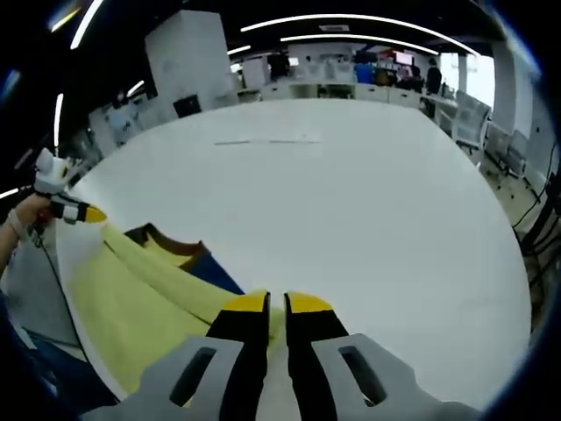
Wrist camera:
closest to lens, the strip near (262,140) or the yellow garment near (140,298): The yellow garment
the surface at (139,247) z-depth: 215 mm
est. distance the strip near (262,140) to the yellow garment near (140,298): 421 mm
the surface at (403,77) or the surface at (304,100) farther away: The surface at (403,77)
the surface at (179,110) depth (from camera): 2110 mm
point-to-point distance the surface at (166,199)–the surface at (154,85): 3543 mm
